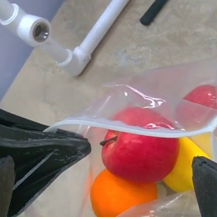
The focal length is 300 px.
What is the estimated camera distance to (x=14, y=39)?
620mm

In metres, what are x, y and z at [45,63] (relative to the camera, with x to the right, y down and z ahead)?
(-0.127, -0.088, 0.604)

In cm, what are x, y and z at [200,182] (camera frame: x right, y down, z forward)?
(4.1, 3.3, 13.4)

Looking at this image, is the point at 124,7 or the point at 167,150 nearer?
the point at 167,150

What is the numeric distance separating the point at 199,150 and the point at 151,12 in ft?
0.981

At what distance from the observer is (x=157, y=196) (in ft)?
1.067

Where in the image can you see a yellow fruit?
(187, 162)

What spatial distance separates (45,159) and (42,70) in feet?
1.375

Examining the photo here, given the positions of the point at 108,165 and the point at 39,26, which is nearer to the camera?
the point at 108,165

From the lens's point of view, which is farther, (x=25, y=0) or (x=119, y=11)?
(x=25, y=0)

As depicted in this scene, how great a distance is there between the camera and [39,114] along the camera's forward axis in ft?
1.838

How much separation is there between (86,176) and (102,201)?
13.9cm

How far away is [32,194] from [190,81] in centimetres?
30.4

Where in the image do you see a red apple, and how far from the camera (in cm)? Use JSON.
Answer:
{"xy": [141, 152], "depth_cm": 28.4}

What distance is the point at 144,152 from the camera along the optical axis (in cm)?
28.3

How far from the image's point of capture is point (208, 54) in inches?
17.51

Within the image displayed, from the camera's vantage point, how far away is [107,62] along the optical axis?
53.0cm

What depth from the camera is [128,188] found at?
0.317 metres

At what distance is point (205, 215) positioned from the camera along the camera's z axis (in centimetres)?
12.7
